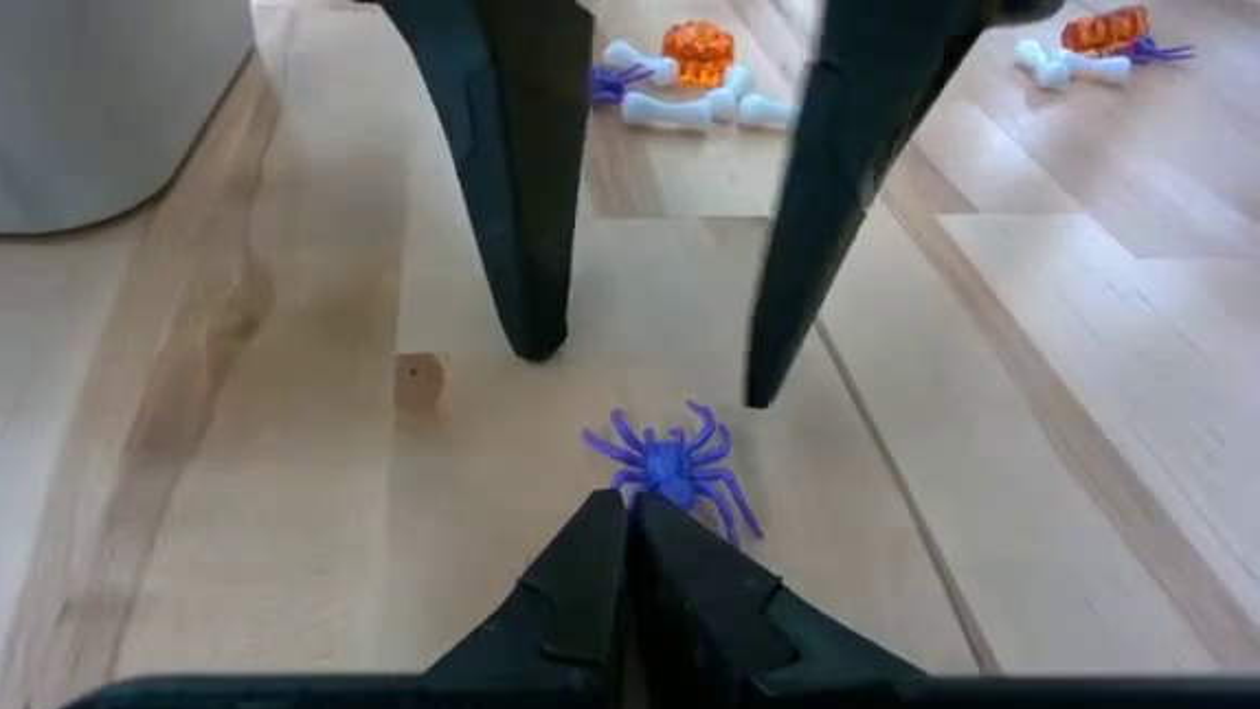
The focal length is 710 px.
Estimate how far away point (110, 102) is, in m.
0.144
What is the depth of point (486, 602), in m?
0.104
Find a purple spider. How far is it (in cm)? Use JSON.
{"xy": [672, 468], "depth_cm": 12.0}
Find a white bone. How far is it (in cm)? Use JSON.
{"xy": [648, 110], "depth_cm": 19.8}
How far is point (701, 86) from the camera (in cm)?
21.8
